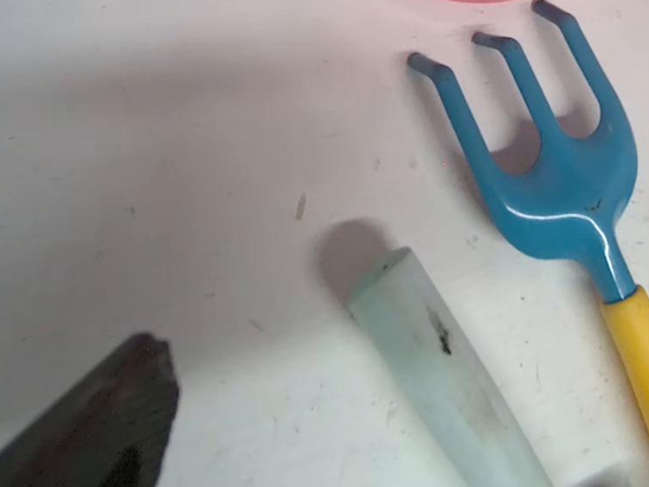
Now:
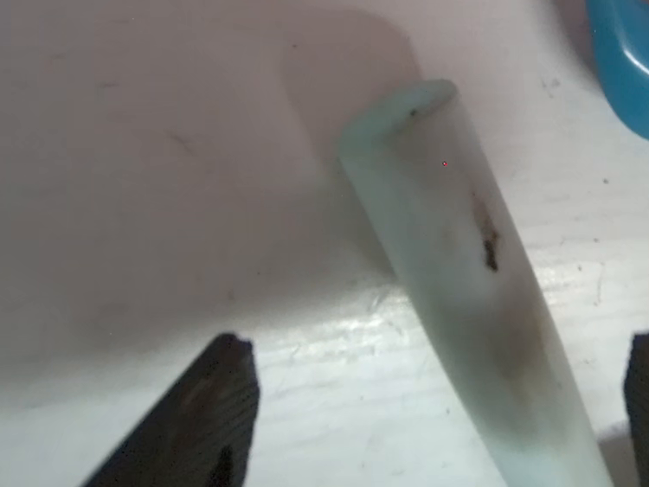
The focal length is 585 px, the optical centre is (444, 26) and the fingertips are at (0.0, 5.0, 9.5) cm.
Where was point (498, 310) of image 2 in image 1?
[456, 379]
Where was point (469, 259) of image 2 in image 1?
[432, 349]
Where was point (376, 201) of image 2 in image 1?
[372, 327]
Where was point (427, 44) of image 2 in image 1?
[393, 230]
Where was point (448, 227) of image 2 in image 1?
[416, 332]
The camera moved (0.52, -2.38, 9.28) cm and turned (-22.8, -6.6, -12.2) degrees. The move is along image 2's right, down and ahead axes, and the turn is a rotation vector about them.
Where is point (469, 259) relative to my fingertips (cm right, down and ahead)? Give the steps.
In image 1: (432, 349)
Lens distortion: small, but non-square pixels can throw off triangulation
Depth ≈ 10.0 cm
Right of the camera ≈ 0.4 cm
Down from the camera ≈ 3.7 cm
From the fingertips = (right, down, depth) - fingertips = (0.4, 3.7, 10.0) - (0.0, 5.0, 9.5) = (0.4, -1.3, 0.5) cm
If I closed now, would that point be between the fingertips? maybe
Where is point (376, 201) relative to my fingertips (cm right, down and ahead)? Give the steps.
In image 1: (372, 327)
Lens distortion: small, but non-square pixels can throw off triangulation
Depth ≈ 10.2 cm
Right of the camera ≈ -1.2 cm
Down from the camera ≈ 2.9 cm
From the fingertips = (right, down, depth) - fingertips = (-1.2, 2.9, 10.2) - (0.0, 5.0, 9.5) = (-1.2, -2.1, 0.7) cm
If I closed now, would that point be between the fingertips? no
